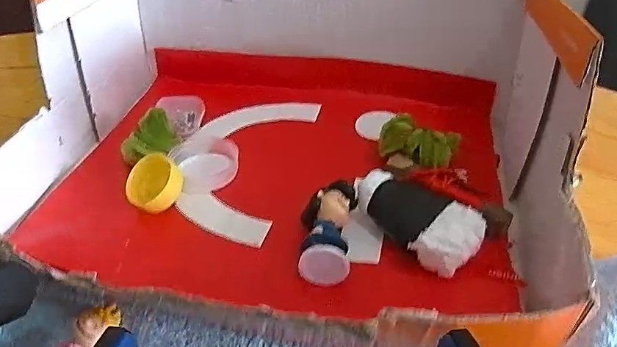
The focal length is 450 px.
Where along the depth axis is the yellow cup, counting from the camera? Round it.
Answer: 23 cm
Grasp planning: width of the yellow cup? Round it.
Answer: 3 cm
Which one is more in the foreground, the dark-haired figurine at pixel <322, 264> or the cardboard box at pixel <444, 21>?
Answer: the dark-haired figurine
